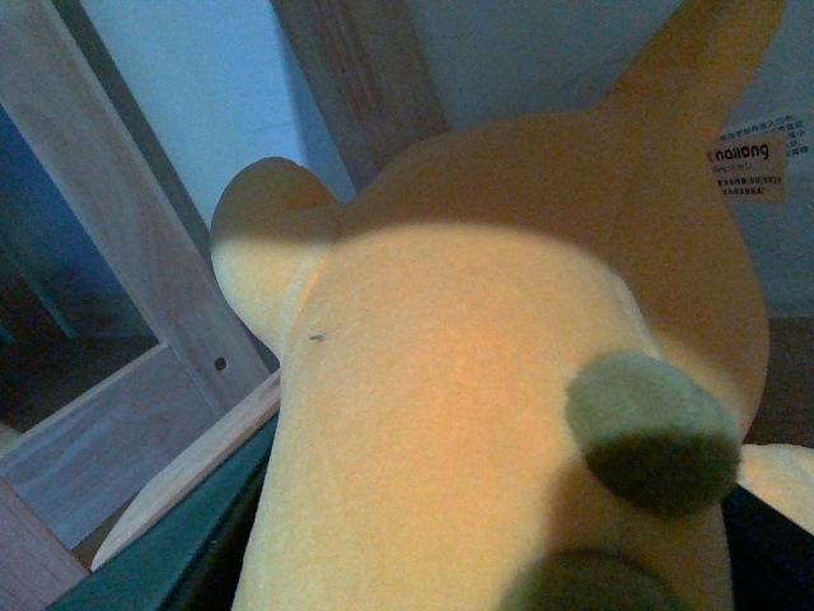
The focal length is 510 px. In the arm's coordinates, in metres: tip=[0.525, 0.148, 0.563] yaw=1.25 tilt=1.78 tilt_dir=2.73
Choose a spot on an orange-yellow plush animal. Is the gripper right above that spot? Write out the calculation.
Orange-yellow plush animal: pixel (445, 409)
Spot straight below the gripper: (447, 424)
Offset right in the picture ≈ 0.005 m
Offset up in the picture ≈ -0.035 m (measured parallel to the ground, though from here the point appears above the landing spot)
Picture right, in the arm's axes = (cos(yaw), sin(yaw)) = (cos(1.25), sin(1.25)) = (0.315, 0.949)
Picture up, in the arm's axes = (-sin(yaw), cos(yaw)) = (-0.949, 0.315)
Move = offset right * picture right + offset up * picture up = 0.005 * (0.315, 0.949) + (-0.035) * (-0.949, 0.315) = (0.035, -0.006) m
Target = tip + move = (0.525, 0.148) + (0.035, -0.006) = (0.560, 0.142) m
Length of the move = sqrt(0.035^2 + (-0.006)^2) = 0.036 m
Lined up (within 0.02 m)? 0.036 >= 0.02, so no
